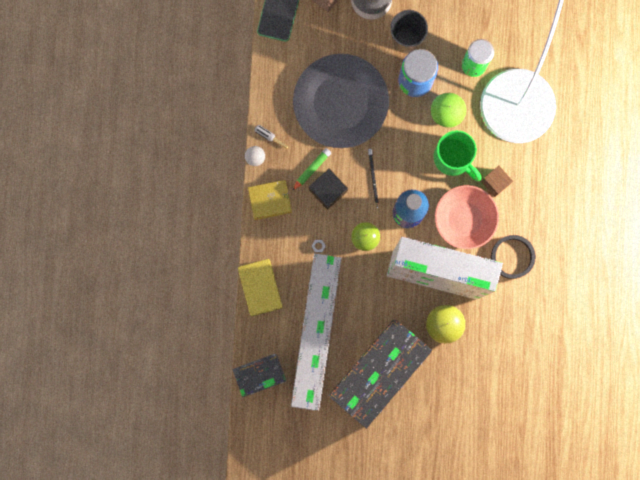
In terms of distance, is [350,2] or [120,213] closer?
[350,2]

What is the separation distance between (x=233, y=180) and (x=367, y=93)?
866 millimetres

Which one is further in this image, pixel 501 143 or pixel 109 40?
pixel 109 40

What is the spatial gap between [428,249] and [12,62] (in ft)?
5.361

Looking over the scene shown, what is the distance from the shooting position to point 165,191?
11.988ft

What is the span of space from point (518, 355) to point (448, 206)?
1.141 ft

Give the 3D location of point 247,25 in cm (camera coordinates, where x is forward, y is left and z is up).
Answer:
(369.8, 20.0, 59.3)

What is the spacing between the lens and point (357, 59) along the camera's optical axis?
2867mm

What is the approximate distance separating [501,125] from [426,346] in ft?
1.664

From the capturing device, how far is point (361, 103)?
2.873 meters

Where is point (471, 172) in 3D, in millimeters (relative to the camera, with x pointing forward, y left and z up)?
(2835, -321, 143)

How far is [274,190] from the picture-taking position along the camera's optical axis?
9.293ft

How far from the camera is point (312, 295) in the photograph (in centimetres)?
264.3

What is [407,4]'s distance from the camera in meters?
2.898

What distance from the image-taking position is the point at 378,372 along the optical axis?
8.940ft

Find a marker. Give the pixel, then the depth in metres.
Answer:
[312, 168], 2.847 metres

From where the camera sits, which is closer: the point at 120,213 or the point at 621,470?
the point at 621,470

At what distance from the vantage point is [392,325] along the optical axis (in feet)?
8.970

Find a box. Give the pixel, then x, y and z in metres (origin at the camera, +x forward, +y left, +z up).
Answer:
(316, 332), at (2.636, 0.007, -0.182)
